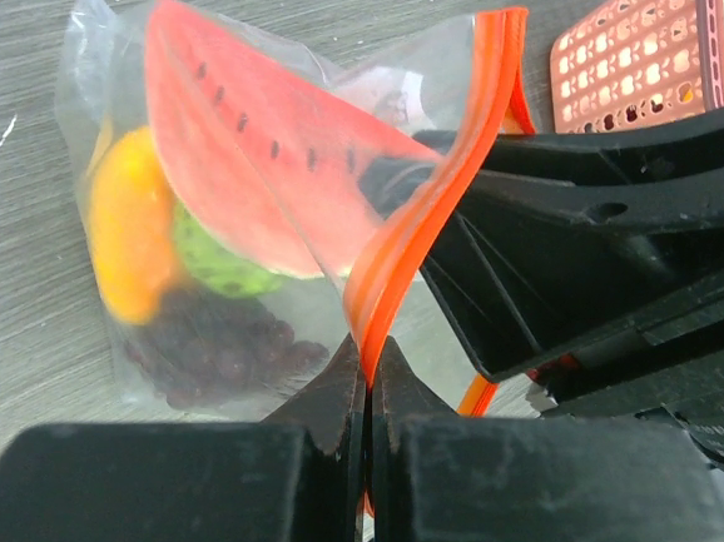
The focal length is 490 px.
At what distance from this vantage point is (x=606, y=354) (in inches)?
5.19

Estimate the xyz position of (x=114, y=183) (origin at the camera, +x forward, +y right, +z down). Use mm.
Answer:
(278, -139, -49)

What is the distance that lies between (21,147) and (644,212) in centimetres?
34.3

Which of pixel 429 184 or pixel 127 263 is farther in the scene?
pixel 127 263

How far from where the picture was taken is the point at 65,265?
1.026 feet

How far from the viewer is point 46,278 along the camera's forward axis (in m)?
0.31

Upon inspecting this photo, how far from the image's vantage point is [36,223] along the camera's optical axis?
308 mm

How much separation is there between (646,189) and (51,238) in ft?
1.07

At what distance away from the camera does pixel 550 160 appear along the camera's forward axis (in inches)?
5.98

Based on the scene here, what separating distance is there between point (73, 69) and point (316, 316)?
0.747 feet

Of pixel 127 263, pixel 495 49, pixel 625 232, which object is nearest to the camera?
pixel 625 232

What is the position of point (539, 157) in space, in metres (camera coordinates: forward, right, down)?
(0.154, 0.056, -0.036)

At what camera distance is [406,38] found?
41.6 centimetres

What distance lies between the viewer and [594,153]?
14.3 cm

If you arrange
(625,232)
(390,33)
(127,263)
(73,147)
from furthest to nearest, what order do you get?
1. (390,33)
2. (73,147)
3. (127,263)
4. (625,232)

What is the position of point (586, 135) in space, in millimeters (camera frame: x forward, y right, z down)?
(152, 70, -42)

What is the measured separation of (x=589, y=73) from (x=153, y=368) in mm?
422

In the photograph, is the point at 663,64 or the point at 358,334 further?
the point at 663,64

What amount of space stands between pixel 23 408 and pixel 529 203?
32.3cm

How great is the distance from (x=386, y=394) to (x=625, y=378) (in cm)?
7.1

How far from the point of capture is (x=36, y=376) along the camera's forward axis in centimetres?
30.4

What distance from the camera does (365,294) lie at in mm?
129

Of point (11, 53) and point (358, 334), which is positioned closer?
point (358, 334)
